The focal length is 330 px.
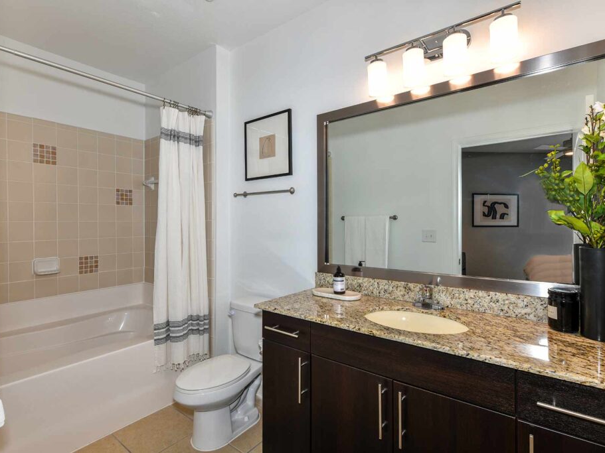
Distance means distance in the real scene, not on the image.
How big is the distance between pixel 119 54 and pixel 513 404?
10.3 ft

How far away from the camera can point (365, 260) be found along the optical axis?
6.01 feet

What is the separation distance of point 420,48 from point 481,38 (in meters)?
0.25

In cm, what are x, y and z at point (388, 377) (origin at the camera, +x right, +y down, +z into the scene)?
(31, 55, 120)

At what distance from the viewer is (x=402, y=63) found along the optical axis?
1690 millimetres

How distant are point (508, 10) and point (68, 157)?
297 centimetres

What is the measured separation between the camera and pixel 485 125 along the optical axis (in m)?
1.48

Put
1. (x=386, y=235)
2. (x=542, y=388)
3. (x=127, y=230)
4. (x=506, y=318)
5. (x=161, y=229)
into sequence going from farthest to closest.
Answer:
(x=127, y=230), (x=161, y=229), (x=386, y=235), (x=506, y=318), (x=542, y=388)

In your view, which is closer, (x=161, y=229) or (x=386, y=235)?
(x=386, y=235)

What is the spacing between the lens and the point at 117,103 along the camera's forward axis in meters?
2.84

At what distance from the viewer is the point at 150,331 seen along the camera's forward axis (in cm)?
274

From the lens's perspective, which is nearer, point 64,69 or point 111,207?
point 64,69

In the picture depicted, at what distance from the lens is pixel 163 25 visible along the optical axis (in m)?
2.12

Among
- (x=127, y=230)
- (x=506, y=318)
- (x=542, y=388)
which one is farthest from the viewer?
(x=127, y=230)

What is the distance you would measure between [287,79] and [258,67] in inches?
12.1

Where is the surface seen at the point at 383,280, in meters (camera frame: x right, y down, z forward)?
(0.42, 0.28, 1.74)

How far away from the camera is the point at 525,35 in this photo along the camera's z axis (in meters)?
1.39

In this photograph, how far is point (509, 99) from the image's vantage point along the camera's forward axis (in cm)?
142

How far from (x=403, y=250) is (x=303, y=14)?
1.58m

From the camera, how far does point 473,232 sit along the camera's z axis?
59.0 inches

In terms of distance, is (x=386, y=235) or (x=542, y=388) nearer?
(x=542, y=388)

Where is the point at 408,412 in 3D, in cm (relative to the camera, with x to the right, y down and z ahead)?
(37, 65, 115)

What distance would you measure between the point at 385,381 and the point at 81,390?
5.75ft
